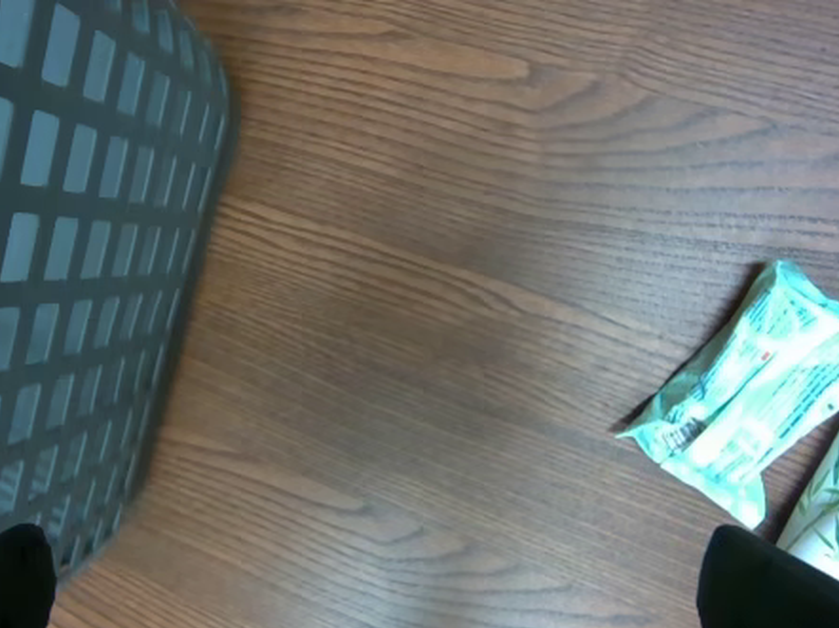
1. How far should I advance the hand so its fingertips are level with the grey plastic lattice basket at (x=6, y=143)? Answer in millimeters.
136 mm.
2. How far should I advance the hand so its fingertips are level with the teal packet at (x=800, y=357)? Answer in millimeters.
200 mm.
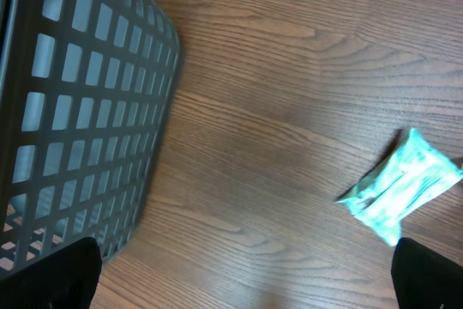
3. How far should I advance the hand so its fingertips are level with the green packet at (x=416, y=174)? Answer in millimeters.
205 mm.
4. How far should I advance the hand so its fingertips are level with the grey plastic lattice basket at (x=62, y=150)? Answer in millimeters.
122 mm.
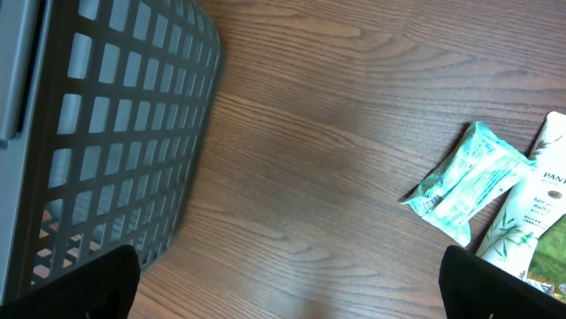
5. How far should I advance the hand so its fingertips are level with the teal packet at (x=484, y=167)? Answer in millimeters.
201 mm.
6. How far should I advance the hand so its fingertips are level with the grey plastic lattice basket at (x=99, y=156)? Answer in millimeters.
121 mm.
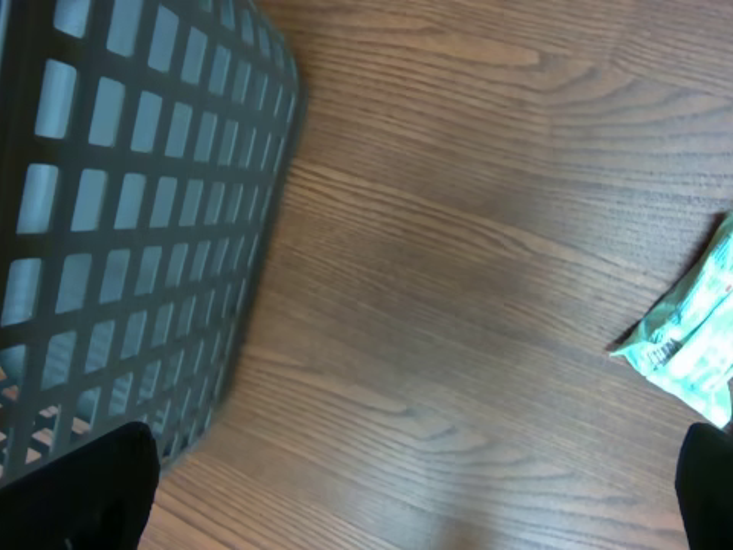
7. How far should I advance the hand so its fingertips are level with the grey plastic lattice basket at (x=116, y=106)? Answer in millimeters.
135 mm.
